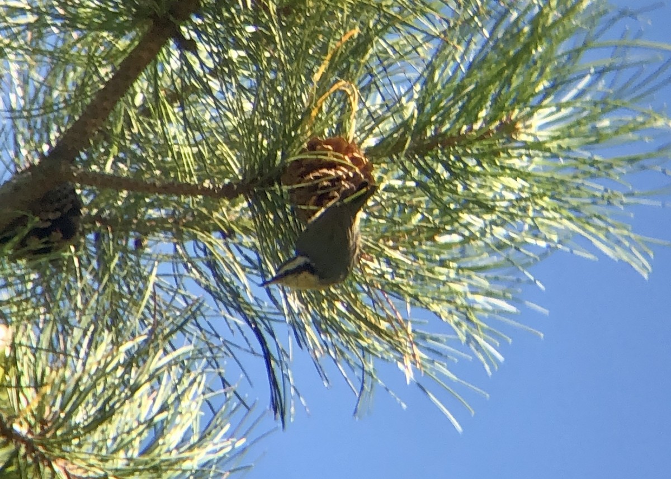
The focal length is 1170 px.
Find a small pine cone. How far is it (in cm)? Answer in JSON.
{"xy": [325, 174], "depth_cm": 84.7}
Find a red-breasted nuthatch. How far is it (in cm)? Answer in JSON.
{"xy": [325, 245], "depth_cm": 81.3}
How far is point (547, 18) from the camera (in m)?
0.835
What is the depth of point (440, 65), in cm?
87.6
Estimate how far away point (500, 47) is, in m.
0.842
